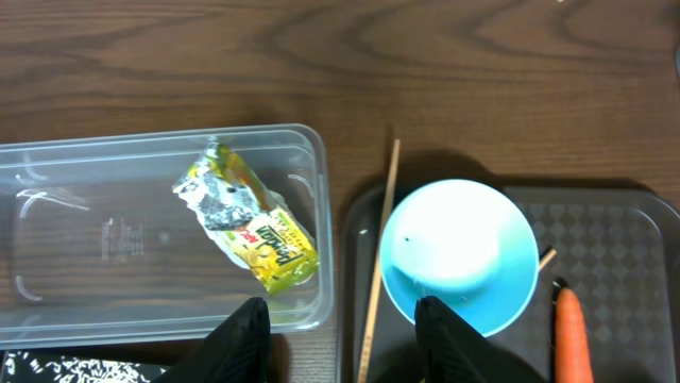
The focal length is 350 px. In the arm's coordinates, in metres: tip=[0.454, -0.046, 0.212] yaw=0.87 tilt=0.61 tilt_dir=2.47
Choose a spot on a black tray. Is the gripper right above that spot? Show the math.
Black tray: pixel (610, 229)
Spot straight below the gripper: (344, 267)
Gap right in the picture ≈ 0.238 m
Gap up in the picture ≈ 0.036 m
Picture right, in the arm's axes = (cos(yaw), sin(yaw)) = (cos(0.87), sin(0.87)) = (0.645, 0.764)
Picture up, in the arm's axes = (-sin(yaw), cos(yaw)) = (-0.764, 0.645)
Move = gap right × picture right + gap up × picture up = 0.238 × (0.645, 0.764) + 0.036 × (-0.764, 0.645) = (0.126, 0.205) m
Target = tip + move = (0.454, -0.046) + (0.126, 0.205) = (0.580, 0.159) m
Length of the move = √(0.126² + 0.205²) = 0.241 m
Lined up (within 0.02 m)? 0.241 ≥ 0.02, so no
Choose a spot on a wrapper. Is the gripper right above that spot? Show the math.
Wrapper: pixel (249, 222)
Spot straight below the gripper: (344, 267)
Gap right in the picture ≈ -0.077 m
Gap up in the picture ≈ 0.036 m
Picture right, in the arm's axes = (cos(yaw), sin(yaw)) = (cos(0.87), sin(0.87)) = (0.645, 0.764)
Picture up, in the arm's axes = (-sin(yaw), cos(yaw)) = (-0.764, 0.645)
Move = gap right × picture right + gap up × picture up = -0.077 × (0.645, 0.764) + 0.036 × (-0.764, 0.645) = (-0.077, -0.036) m
Target = tip + move = (0.454, -0.046) + (-0.077, -0.036) = (0.377, -0.082) m
Length of the move = √((-0.077)² + (-0.036)²) = 0.085 m
Lined up (within 0.02 m)? 0.085 ≥ 0.02, so no
